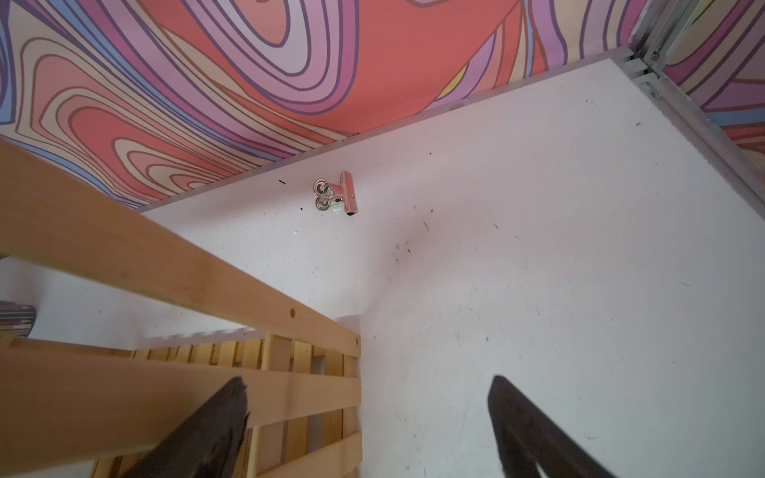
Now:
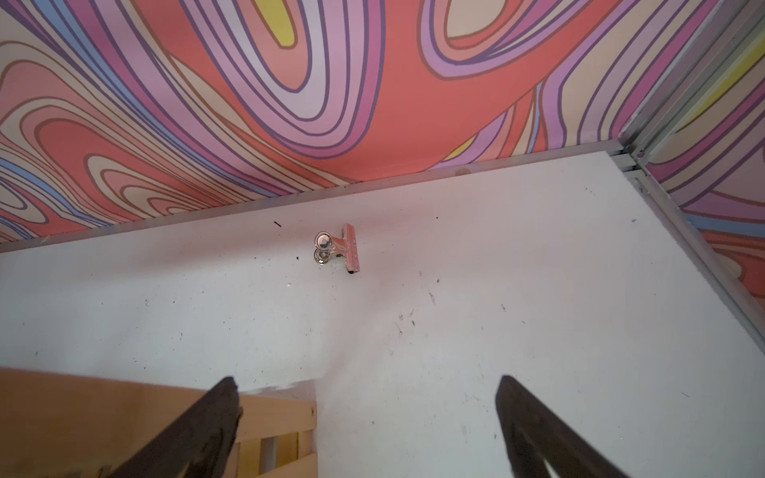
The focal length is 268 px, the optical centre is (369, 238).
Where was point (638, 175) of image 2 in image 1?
[649, 78]
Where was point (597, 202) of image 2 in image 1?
[598, 112]
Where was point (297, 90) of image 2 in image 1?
[280, 44]
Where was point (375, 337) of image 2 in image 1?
[374, 267]
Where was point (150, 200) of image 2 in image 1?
[171, 177]
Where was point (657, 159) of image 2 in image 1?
[673, 59]
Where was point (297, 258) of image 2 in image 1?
[301, 209]
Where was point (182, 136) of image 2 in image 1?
[187, 109]
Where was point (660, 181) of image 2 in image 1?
[678, 83]
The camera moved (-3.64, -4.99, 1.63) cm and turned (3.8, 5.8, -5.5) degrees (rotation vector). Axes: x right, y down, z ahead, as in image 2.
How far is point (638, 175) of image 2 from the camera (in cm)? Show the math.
Match in image 1: (649, 78)
Lens distortion: small, but non-square pixels can throw off triangulation
Estimated depth ≈ 37.0 cm
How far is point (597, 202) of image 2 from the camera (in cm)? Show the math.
Match in image 1: (598, 112)
Lens distortion: small, but non-square pixels can throw off triangulation
Estimated depth ≈ 33.5 cm
